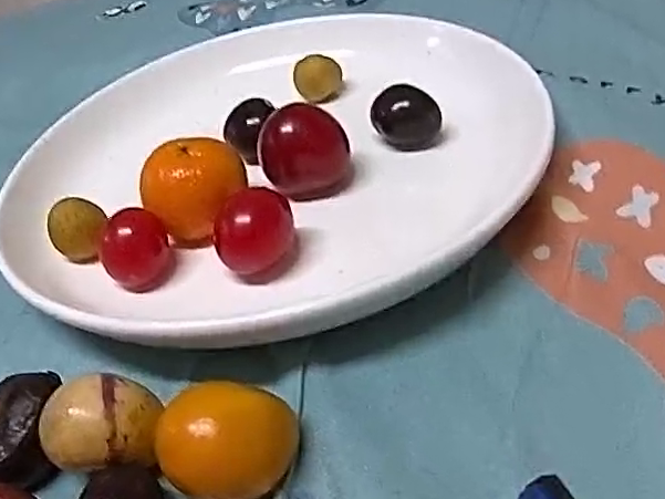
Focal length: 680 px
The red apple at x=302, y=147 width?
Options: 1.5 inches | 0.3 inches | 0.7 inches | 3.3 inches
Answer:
1.5 inches
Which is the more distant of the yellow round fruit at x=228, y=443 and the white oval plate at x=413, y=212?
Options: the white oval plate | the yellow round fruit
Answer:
the white oval plate
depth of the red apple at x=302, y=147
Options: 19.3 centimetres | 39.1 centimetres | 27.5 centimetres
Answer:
27.5 centimetres
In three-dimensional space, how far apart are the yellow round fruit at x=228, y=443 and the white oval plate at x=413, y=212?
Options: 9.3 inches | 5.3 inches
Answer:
5.3 inches
